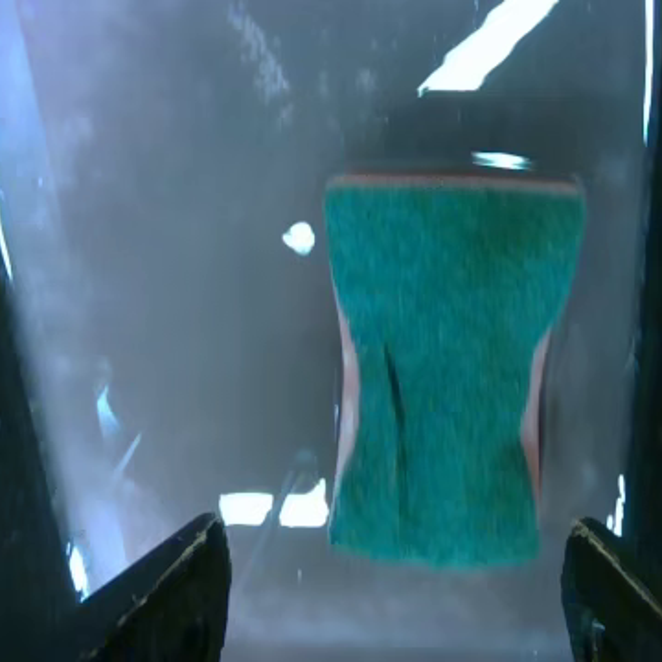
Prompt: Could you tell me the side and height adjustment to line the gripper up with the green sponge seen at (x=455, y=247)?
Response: Right by 0.012 metres, up by 0.035 metres.

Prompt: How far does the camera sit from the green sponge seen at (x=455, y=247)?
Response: 0.123 metres.

